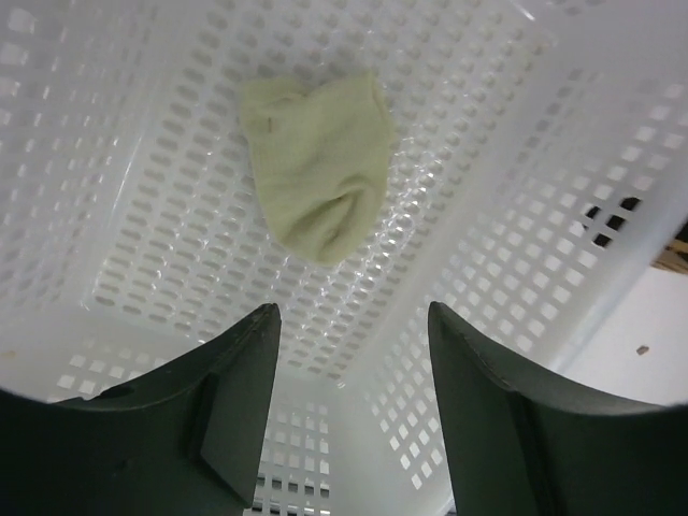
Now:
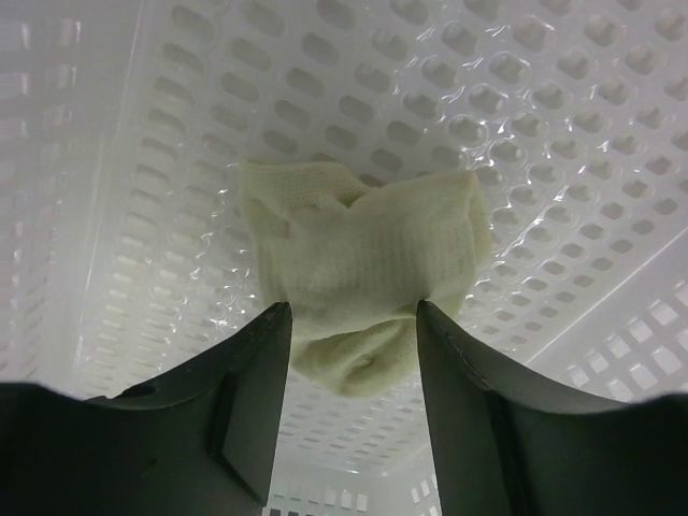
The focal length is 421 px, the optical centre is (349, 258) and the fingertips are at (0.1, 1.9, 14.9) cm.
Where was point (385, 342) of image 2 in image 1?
[344, 216]
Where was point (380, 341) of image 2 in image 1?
[340, 214]
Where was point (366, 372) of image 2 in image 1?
[334, 241]
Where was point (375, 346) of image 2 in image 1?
[338, 220]
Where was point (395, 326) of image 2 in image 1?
[348, 200]
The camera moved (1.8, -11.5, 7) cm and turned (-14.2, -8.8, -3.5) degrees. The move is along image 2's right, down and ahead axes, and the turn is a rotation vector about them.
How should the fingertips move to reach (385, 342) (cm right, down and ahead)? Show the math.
In image 1: (344, 216)
Lens distortion: small
Without the rotation = (344, 216) rotated by (14.2, 8.8, 3.5) degrees = (417, 106)
Parallax in y = 106 - 342 = -236 px
Pixels from centre = 106 - 258 = -152 px
Depth = (focal length * move down - pixels from centre * move ahead) / parallax = (421 * (-11.5) - (-152) * 7) / (-236) = (-4841.5 - (-1064)) / (-236) = -3777.5 / (-236) = 16.0 cm
Right of the camera = (x - centre x) * depth / focal length = (385 - 349) * 16.0 / 421 = 1.4 cm
Down from the camera = (y - centre y) * depth / focal length = (342 - 258) * 16.0 / 421 = 3.2 cm
From the fingertips = (right, down, depth) - fingertips = (1.4, 3.2, 16.0) - (0.1, 1.9, 14.9) = (1.3, 1.3, 1.1) cm
Between the fingers? maybe
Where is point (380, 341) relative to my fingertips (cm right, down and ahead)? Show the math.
In image 1: (340, 214)
Lens distortion: small
Without the rotation = (340, 214) rotated by (14.2, 8.8, 3.5) degrees = (413, 104)
Parallax in y = 104 - 341 = -237 px
Pixels from centre = 104 - 258 = -154 px
Depth = (focal length * move down - pixels from centre * move ahead) / parallax = (421 * (-11.5) - (-154) * 7) / (-237) = (-4841.5 - (-1078)) / (-237) = -3763.5 / (-237) = 15.9 cm
Right of the camera = (x - centre x) * depth / focal length = (380 - 349) * 15.9 / 421 = 1.2 cm
Down from the camera = (y - centre y) * depth / focal length = (341 - 258) * 15.9 / 421 = 3.1 cm
From the fingertips = (right, down, depth) - fingertips = (1.2, 3.1, 15.9) - (0.1, 1.9, 14.9) = (1.1, 1.2, 1.0) cm
Between the fingers? maybe
